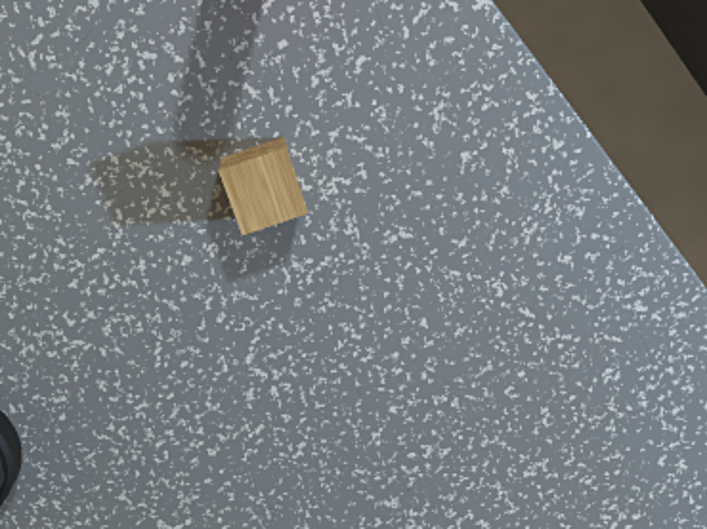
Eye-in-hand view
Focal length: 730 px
### Work out whether the point at (253, 346) or the cube at (262, 186) is the more distant one.
The point at (253, 346).

### Check: the point at (692, 31) nearer than 62 in to camera? (yes/no)
Yes.

### Report the point-to-point distance between the cube at (262, 186) and the point at (37, 281).
Approximately 6.0 in.

### Estimate depth: the point at (37, 281).
Approximately 16.2 in.

### What's the range from the camera to the point at (216, 400)?
Approximately 17.8 in.

